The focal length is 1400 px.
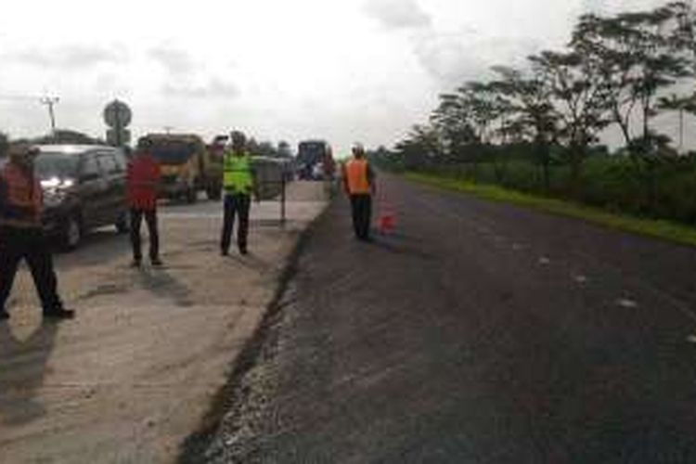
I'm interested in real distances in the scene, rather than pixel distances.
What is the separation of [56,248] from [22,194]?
881 cm

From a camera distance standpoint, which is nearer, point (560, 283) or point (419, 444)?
point (419, 444)

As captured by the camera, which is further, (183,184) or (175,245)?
(183,184)

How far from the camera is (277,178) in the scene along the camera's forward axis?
1238 inches

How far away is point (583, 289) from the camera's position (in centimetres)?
1636

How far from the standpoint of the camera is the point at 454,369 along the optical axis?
34.2 feet

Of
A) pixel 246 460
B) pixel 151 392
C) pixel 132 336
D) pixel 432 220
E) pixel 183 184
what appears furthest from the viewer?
pixel 183 184

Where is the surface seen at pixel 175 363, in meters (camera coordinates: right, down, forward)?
(-1.34, 1.03, 10.92)

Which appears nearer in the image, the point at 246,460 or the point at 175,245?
the point at 246,460

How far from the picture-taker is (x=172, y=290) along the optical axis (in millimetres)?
16234

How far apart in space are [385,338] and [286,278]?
582 centimetres

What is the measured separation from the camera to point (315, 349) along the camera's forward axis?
11664mm

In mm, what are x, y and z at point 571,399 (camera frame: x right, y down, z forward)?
(1470, 1103, 9211)

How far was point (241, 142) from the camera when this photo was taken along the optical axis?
22359 mm

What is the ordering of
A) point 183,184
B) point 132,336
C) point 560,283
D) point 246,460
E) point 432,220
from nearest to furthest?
point 246,460
point 132,336
point 560,283
point 432,220
point 183,184

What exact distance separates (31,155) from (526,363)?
583 cm

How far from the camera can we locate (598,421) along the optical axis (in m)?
8.48

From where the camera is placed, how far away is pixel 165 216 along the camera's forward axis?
3269cm

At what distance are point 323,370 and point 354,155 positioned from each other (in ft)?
51.7

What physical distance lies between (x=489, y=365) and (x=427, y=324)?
8.14ft

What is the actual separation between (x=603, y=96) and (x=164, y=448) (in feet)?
143

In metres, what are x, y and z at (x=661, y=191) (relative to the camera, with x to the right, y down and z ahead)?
(9.06, -1.17, 40.47)

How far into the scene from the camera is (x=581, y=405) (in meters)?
9.01
